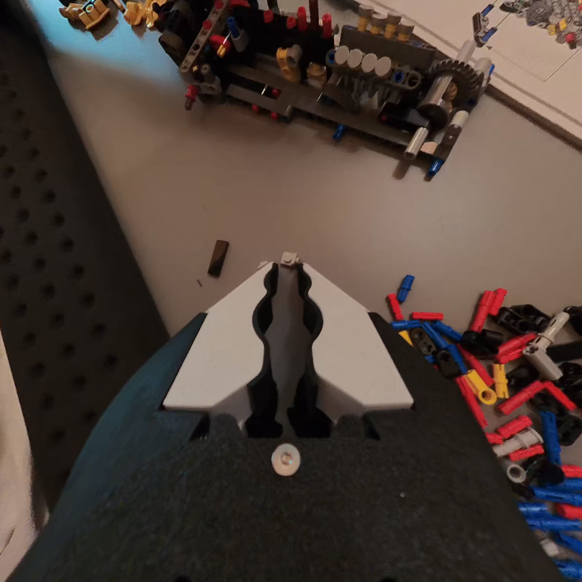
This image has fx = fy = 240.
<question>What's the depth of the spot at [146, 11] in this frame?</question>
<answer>0.207 m</answer>
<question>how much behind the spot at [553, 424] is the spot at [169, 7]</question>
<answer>0.069 m</answer>
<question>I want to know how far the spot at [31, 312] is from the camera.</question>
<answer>0.158 m</answer>
